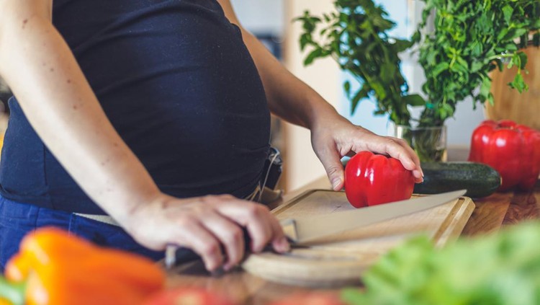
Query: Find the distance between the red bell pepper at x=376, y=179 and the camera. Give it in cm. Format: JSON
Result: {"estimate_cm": 116.6}
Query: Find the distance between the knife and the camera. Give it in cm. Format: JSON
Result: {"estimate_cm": 95.4}
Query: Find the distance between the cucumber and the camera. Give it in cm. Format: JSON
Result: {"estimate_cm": 132.9}
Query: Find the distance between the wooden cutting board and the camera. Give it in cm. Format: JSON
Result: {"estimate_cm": 95.6}
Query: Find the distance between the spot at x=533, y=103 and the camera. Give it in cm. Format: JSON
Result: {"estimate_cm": 167.9}
